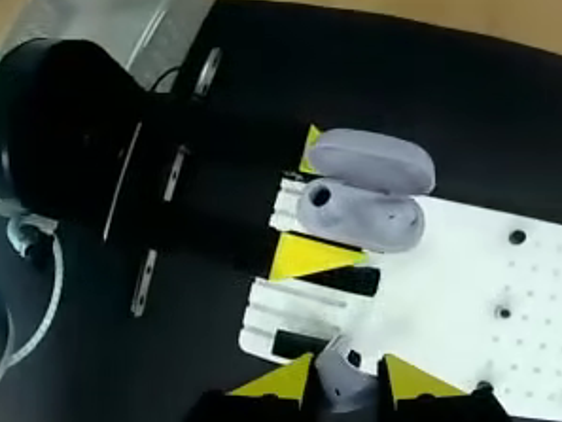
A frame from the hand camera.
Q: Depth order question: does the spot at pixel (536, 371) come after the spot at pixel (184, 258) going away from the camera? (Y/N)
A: N.
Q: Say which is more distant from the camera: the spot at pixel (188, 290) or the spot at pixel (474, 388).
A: The spot at pixel (188, 290).
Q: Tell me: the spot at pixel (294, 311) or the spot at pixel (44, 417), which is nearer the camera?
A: The spot at pixel (294, 311).
